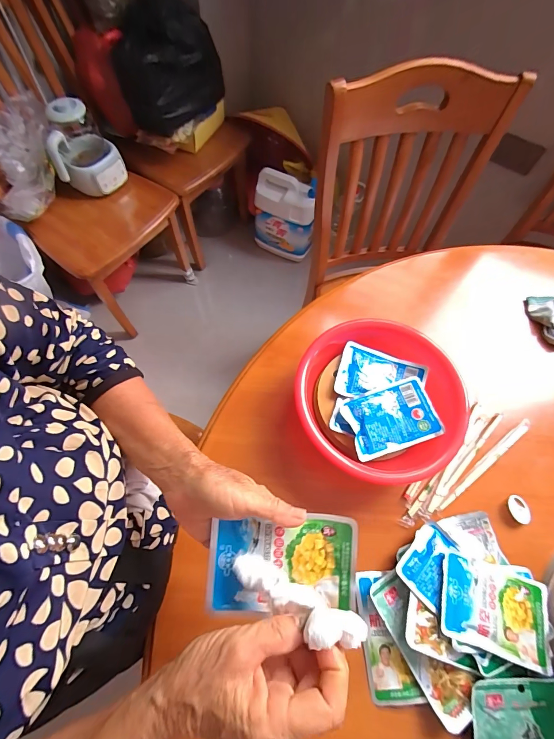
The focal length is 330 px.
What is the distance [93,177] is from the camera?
1.011m

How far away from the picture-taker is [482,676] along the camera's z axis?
0.363 meters

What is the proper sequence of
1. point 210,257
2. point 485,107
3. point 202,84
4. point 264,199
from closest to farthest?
point 485,107, point 202,84, point 264,199, point 210,257

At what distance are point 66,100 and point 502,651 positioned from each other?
1478 mm

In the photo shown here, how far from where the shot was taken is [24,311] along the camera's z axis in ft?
0.877

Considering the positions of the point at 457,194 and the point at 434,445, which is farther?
the point at 457,194

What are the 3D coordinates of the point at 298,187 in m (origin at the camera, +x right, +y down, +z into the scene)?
(0.086, -0.729, 1.329)

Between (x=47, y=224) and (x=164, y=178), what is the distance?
0.397 m

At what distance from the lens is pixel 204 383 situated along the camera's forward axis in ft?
4.015

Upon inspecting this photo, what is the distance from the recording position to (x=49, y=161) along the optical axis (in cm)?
95.2

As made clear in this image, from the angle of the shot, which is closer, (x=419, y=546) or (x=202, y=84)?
(x=419, y=546)

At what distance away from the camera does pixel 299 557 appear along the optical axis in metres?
0.292

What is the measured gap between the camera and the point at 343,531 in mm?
294

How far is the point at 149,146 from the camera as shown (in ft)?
3.714

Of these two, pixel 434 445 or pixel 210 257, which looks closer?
pixel 434 445

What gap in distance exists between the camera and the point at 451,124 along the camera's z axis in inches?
28.59

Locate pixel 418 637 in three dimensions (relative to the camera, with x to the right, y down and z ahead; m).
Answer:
(0.157, 0.297, 0.369)

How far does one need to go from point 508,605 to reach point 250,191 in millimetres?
1586

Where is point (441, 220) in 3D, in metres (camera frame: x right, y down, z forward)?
(0.463, -0.420, 0.938)

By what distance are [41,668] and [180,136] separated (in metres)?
1.346

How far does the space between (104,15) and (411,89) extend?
0.946 metres

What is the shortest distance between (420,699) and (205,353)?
1.115 metres

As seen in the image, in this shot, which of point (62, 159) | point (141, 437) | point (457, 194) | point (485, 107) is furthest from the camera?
point (62, 159)
